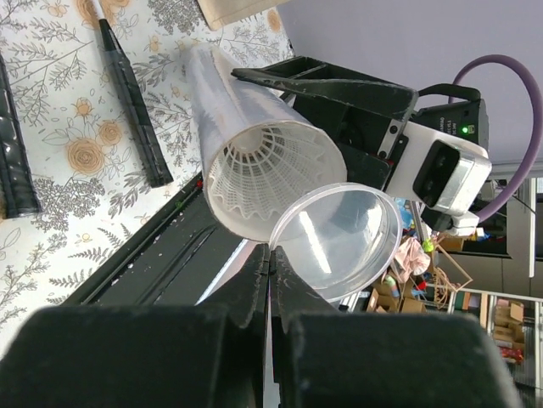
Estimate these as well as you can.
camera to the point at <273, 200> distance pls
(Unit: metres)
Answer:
I'd say 0.188 m.
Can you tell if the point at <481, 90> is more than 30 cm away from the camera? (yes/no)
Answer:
yes
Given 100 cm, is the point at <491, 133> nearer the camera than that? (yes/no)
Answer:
yes
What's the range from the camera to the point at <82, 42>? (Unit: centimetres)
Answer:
About 36.9 cm.
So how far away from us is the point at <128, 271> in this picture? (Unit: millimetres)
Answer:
Estimated at 412 mm.
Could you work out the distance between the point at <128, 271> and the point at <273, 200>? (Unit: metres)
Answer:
They're about 0.300 m apart.
